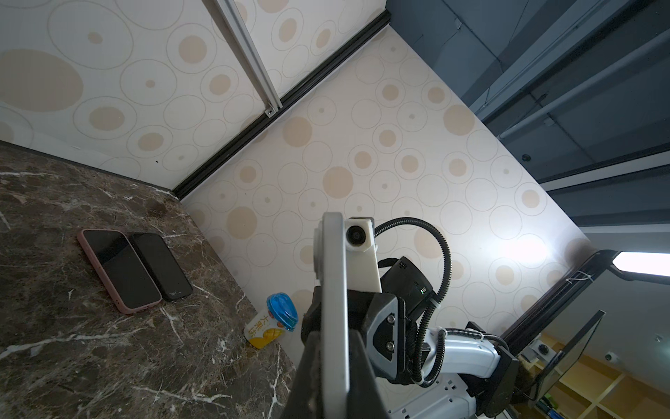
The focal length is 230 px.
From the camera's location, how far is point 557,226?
0.74m

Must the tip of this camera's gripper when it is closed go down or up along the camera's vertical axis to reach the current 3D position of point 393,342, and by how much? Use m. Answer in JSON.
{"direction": "down", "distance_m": 0.063}

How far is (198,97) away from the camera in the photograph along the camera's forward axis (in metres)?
0.58

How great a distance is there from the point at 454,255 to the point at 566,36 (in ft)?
6.45

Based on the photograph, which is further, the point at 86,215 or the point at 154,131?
the point at 154,131

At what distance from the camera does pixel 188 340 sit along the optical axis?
1.371 feet

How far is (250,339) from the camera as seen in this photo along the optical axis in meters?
0.56

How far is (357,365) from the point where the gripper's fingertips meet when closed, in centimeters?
2.4

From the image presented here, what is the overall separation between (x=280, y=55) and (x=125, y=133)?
1.385 feet

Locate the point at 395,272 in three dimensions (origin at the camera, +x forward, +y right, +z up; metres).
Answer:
(0.321, 0.086, -0.081)

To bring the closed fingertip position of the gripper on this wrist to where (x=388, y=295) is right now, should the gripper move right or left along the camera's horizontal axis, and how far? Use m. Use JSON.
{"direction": "right", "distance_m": 0.055}

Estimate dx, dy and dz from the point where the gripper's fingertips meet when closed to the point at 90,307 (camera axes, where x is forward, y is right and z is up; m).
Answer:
(0.223, -0.327, -0.073)

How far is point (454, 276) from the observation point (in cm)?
74.0

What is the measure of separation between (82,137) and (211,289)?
39.7 cm

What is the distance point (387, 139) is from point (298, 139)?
304mm

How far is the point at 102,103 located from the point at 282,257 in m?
0.55

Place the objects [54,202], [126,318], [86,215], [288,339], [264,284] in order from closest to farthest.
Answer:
[126,318] < [54,202] < [86,215] < [288,339] < [264,284]

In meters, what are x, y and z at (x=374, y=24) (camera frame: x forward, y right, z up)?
(0.812, 0.146, 0.599)

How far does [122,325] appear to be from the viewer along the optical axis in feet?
1.11

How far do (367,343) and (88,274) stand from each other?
1.384 ft

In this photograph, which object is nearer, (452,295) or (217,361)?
(217,361)

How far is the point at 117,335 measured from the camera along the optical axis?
322mm

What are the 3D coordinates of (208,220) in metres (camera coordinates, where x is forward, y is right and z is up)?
(0.797, -0.420, -0.034)

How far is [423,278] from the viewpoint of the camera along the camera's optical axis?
306mm

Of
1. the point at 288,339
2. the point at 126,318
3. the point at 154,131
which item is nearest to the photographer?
the point at 126,318

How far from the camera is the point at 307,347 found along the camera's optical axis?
0.08 meters
